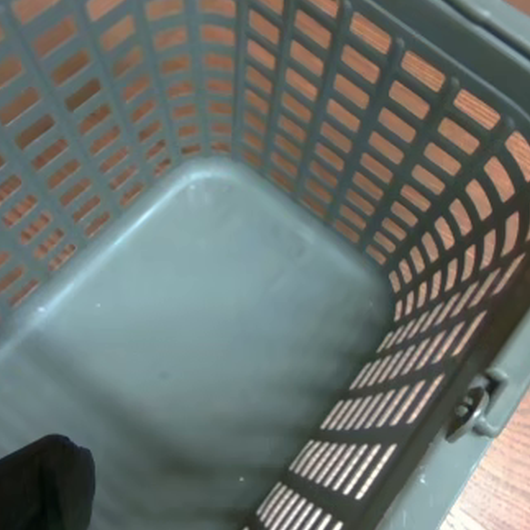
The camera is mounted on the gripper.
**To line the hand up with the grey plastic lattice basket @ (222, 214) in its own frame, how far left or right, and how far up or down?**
Aligning the claw with the grey plastic lattice basket @ (222, 214) in the tool frame takes 10.2 cm to the left and 8.3 cm down.

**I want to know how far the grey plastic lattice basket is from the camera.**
Looks like 46.9 cm.

